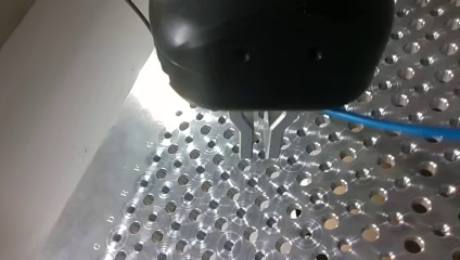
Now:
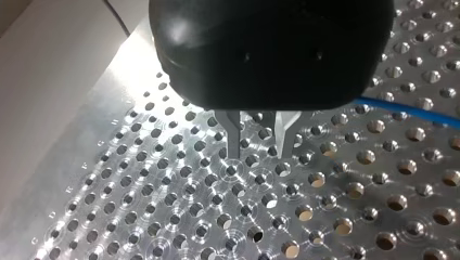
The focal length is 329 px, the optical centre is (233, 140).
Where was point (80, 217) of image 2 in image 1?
[141, 219]
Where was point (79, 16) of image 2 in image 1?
[77, 22]
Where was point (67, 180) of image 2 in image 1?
[121, 183]
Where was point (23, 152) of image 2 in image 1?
[35, 162]
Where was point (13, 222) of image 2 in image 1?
[70, 230]
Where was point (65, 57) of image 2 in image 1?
[67, 65]
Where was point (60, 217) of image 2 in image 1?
[119, 220]
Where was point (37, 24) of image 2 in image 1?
[35, 34]
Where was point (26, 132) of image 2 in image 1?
[36, 143]
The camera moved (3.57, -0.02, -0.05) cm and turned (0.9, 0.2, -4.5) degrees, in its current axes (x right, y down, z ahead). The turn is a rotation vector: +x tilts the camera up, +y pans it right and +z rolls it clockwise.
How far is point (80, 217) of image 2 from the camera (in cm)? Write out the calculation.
Match in image 1: (141, 219)
Lens distortion: small
Corrected for the turn = (141, 219) rotated by (-0.9, -0.2, 4.5) degrees = (133, 217)
Disparity in x = 133 - 80 = 53 px
Pixels from centre = 133 - 233 = -100 px
Depth = (focal length * move right - pixels from centre * move ahead) / disparity = (329 * 3.57 - (-100) * (-0.05)) / 53 = (1174.53 - 5) / 53 = 1169.53 / 53 = 22.1 cm
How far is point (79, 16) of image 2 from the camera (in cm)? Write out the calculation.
Match in image 1: (77, 22)
Lens distortion: small
Corrected for the turn = (77, 22) rotated by (-0.9, -0.2, 4.5) degrees = (86, 16)
Disparity in x = 86 - 79 = 7 px, too small to triangulate
Depth ≈ 182.4 cm
